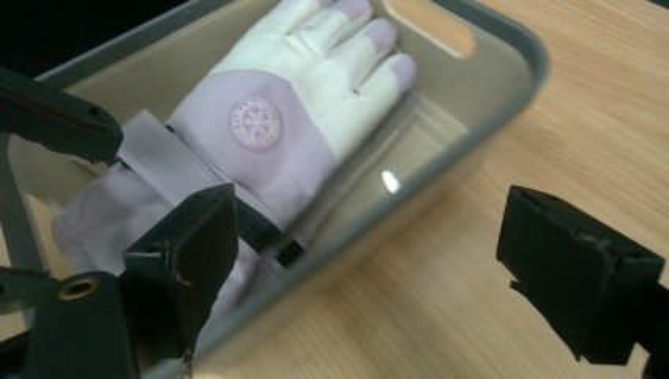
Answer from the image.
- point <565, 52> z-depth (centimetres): 29.2
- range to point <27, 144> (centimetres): 20.5
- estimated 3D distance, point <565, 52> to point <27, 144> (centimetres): 40.3
